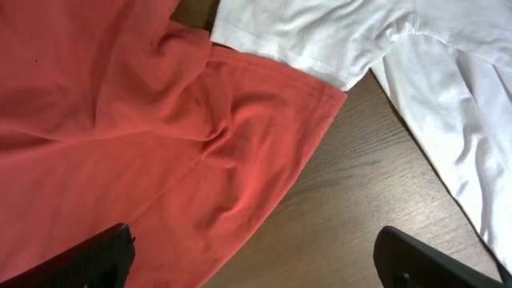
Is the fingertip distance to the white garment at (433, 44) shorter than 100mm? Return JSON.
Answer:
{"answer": false}
